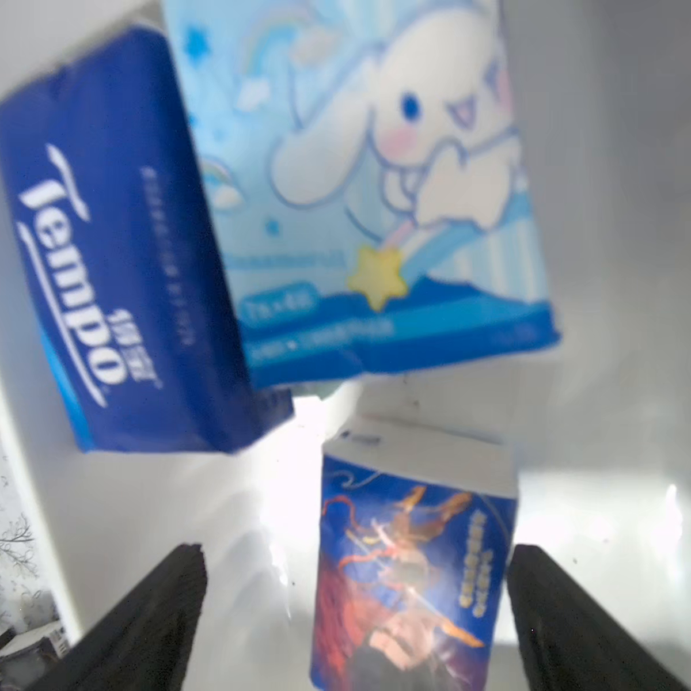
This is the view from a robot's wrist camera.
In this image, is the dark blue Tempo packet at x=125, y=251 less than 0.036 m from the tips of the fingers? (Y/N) N
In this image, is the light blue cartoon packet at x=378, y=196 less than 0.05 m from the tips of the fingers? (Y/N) N
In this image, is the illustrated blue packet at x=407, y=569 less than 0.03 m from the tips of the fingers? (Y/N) Y
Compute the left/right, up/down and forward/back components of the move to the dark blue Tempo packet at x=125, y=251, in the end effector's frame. 0.042 m left, 0.071 m up, 0.007 m forward
